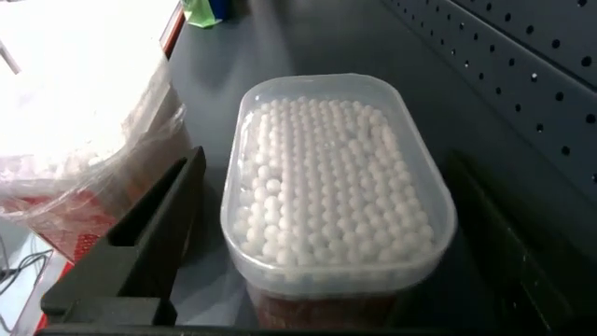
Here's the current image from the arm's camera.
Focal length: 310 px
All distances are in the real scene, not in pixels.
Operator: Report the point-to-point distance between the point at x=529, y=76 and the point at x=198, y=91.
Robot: Best guess: 27.3 centimeters.
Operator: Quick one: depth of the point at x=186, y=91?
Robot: The point at x=186, y=91 sits about 28.9 centimeters away.
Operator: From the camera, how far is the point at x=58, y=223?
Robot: It's 11.7 centimeters away.
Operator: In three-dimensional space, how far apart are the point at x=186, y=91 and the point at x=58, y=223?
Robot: Looks like 19.6 centimeters.
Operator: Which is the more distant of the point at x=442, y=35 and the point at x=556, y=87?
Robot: That would be the point at x=442, y=35.
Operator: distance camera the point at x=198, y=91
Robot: Maybe 29.2 centimeters.
